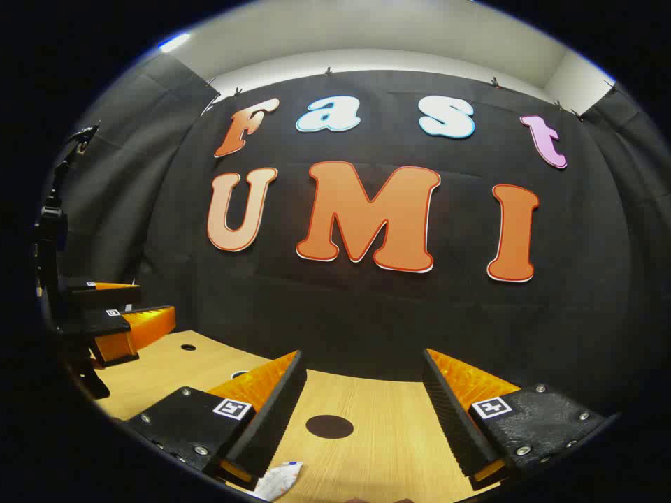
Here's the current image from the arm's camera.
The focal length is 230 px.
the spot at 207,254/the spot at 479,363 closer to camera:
The spot at 479,363.
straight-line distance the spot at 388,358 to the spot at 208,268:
646 millimeters.
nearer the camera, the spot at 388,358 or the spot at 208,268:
The spot at 388,358.
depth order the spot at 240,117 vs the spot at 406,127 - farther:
The spot at 240,117.
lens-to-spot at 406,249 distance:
511 millimeters.
